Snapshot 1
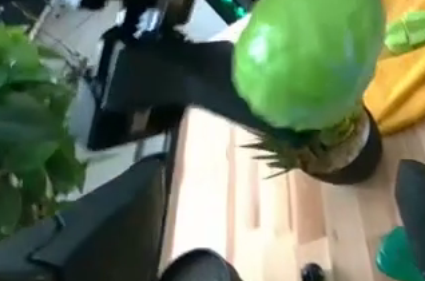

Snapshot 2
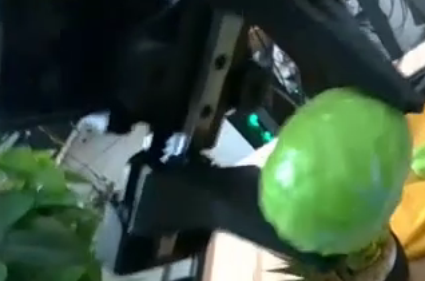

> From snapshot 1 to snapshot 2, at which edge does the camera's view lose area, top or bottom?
Bottom
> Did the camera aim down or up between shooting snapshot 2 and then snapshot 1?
Down
